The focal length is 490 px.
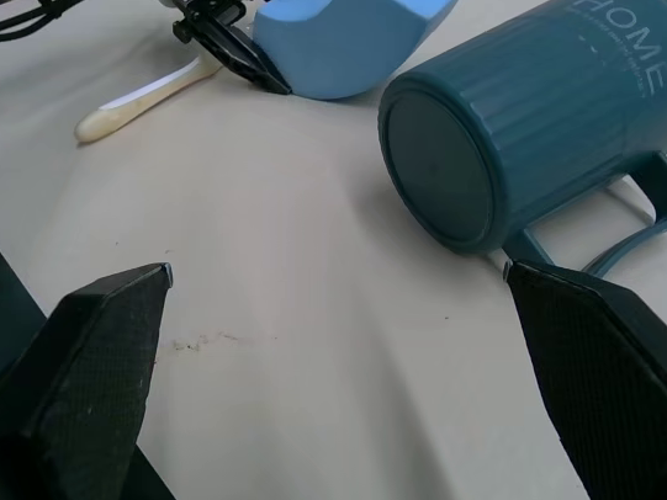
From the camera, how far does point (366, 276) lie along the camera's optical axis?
0.656 ft

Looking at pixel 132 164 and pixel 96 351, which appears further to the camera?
pixel 132 164

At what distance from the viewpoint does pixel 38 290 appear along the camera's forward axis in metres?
0.222

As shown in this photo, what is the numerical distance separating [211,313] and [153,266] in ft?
0.343

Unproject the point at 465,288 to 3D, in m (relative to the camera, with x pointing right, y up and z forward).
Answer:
(0.051, -0.015, 0.188)

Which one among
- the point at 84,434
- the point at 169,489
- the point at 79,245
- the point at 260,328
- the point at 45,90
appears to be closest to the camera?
the point at 84,434

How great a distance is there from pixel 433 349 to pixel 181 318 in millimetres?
101

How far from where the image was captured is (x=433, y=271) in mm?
196

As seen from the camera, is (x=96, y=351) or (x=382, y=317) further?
(x=382, y=317)

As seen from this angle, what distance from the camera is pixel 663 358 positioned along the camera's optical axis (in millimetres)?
63

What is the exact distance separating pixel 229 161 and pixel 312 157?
4.7 cm

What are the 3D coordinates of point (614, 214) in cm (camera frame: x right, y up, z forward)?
(11.9, 1.5, 20.7)

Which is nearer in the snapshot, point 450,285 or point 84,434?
point 84,434

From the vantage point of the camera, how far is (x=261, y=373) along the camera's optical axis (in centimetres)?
17.6

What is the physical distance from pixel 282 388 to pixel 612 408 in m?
0.120

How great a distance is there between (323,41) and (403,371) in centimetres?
19.2

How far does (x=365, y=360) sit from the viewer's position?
17.4 centimetres

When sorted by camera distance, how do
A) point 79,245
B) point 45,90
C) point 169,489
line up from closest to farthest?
point 169,489, point 79,245, point 45,90

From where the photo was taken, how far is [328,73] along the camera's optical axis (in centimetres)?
28.6

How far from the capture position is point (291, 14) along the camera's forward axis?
27.8 cm

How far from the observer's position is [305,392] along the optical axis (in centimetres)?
16.9

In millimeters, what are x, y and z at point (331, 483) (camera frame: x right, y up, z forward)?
(-1, -70, 147)

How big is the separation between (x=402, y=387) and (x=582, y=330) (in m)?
0.097
